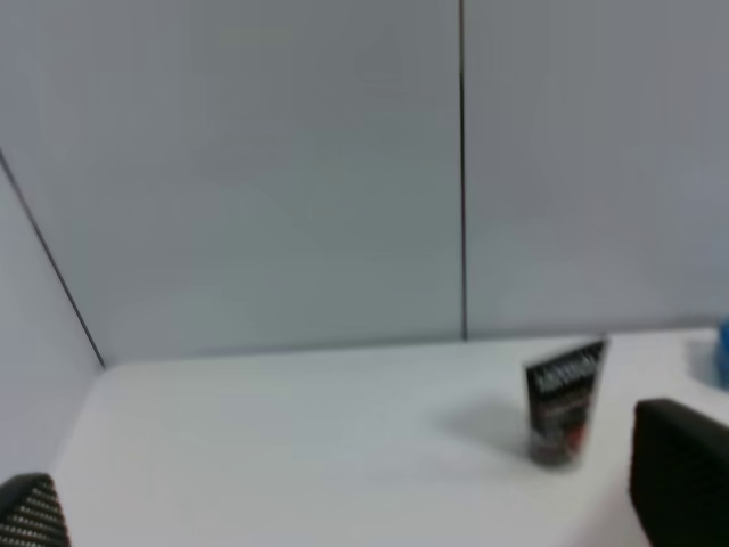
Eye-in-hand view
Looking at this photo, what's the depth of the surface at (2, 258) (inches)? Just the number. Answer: 25.4
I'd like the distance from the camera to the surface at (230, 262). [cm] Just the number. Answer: 72.8
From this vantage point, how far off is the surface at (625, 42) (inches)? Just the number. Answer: 23.1
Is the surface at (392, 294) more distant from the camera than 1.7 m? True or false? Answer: False
